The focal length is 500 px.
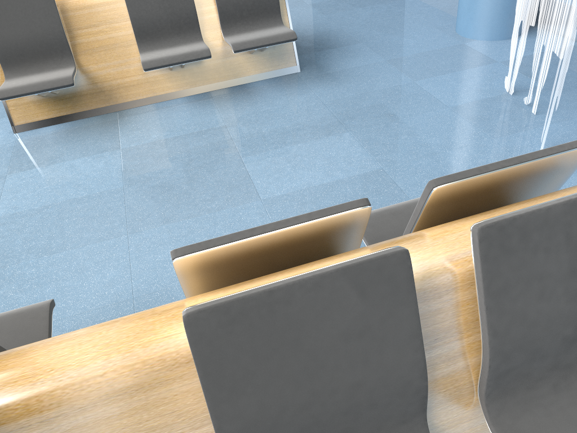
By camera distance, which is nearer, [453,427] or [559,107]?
[453,427]

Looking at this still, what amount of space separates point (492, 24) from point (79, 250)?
146 inches

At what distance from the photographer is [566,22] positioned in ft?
9.17

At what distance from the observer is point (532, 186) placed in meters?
1.42

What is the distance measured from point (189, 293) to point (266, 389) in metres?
0.35

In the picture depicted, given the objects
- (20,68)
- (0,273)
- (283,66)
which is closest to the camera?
(0,273)

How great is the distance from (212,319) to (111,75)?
3334 mm

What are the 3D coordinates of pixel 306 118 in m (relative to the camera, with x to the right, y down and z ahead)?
(0.13, -0.68, 3.50)

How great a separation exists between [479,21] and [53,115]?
355 centimetres

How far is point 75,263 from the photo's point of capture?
2.51 meters

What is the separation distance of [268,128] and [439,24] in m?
2.39

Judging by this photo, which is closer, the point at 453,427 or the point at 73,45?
the point at 453,427

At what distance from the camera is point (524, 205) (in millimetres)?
1303

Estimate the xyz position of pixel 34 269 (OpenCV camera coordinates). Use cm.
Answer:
(-127, 27, 250)

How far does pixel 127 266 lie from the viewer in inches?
96.5

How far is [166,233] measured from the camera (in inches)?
103

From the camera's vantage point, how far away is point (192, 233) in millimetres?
2611

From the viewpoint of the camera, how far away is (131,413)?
1066 millimetres

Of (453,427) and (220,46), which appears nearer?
(453,427)

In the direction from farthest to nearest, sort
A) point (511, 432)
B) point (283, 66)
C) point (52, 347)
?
point (283, 66)
point (511, 432)
point (52, 347)

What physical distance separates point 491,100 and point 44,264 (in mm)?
2977

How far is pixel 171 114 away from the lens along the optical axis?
3.76 m

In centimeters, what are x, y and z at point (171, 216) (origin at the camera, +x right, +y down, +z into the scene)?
(-64, 0, 274)
